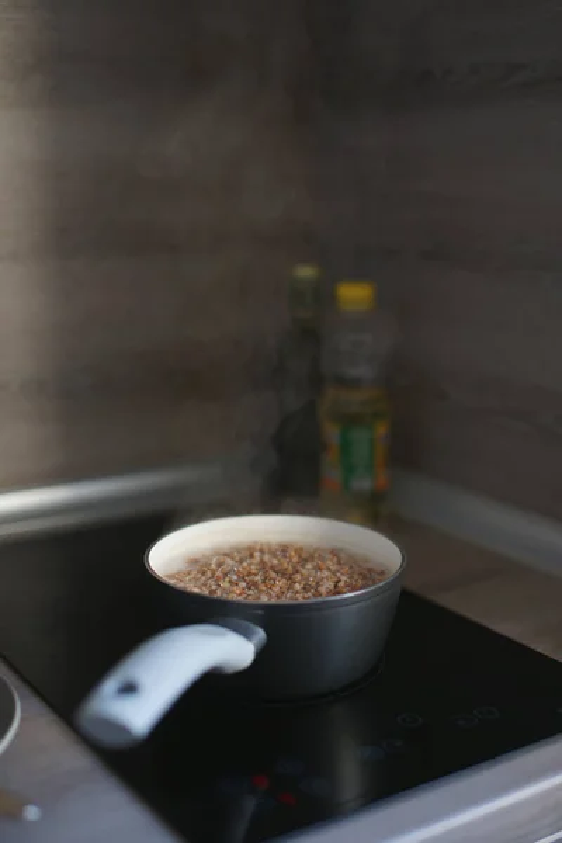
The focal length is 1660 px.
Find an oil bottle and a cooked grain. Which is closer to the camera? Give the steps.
Oil bottle: pixel (356, 408), depth ≈ 164.0 cm
Cooked grain: pixel (276, 573), depth ≈ 126.2 cm
Depths: 126.2 < 164.0
Closer to the camera: cooked grain
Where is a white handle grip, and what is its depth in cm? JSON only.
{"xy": [158, 680], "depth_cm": 104.1}
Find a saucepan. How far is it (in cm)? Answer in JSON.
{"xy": [249, 628], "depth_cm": 112.6}
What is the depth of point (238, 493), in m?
1.690
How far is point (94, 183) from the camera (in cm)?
158.1
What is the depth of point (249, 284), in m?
1.695
